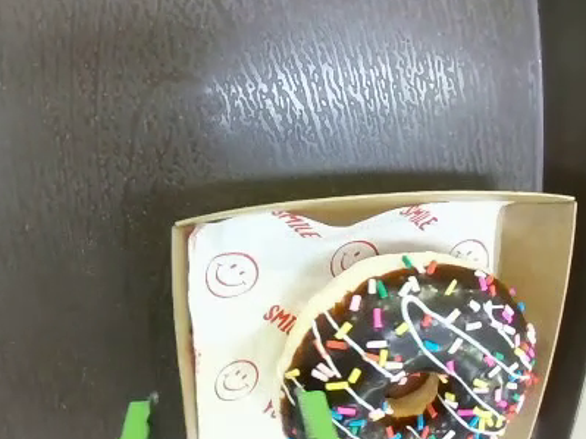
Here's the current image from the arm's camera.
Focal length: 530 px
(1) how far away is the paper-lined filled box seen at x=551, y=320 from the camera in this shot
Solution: 17.8 centimetres
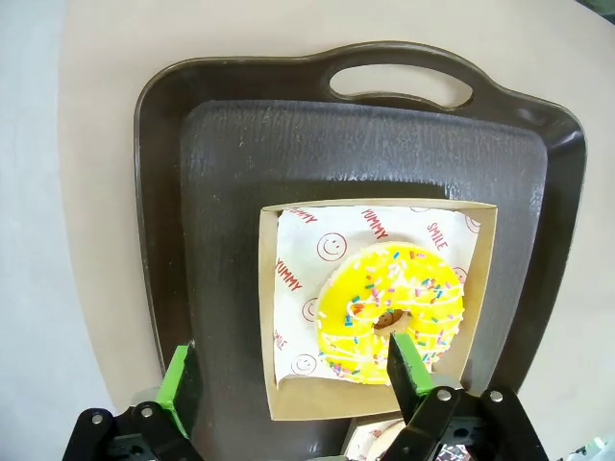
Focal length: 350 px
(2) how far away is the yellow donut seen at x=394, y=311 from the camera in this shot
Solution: 19.4 centimetres
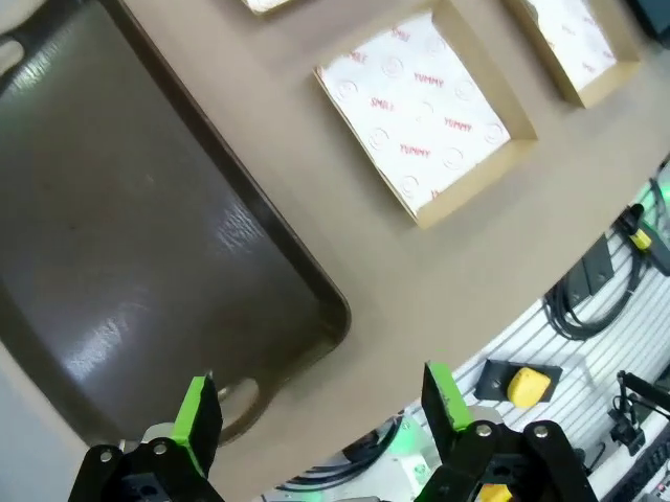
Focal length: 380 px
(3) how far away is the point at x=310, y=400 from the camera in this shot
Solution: 31.7 centimetres
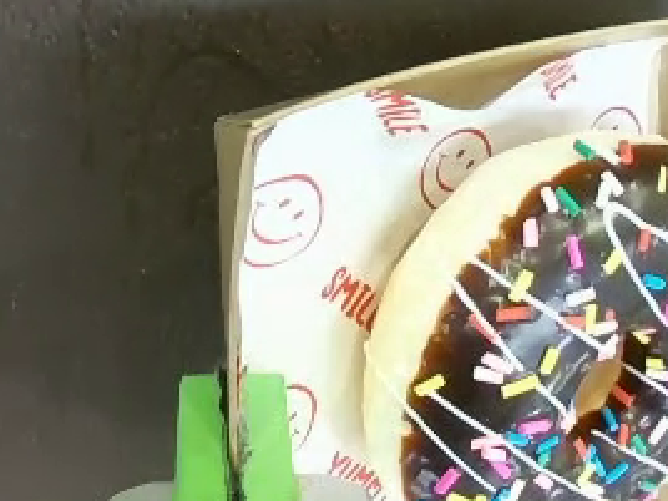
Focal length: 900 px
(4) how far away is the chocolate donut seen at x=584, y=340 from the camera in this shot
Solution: 17.0 centimetres
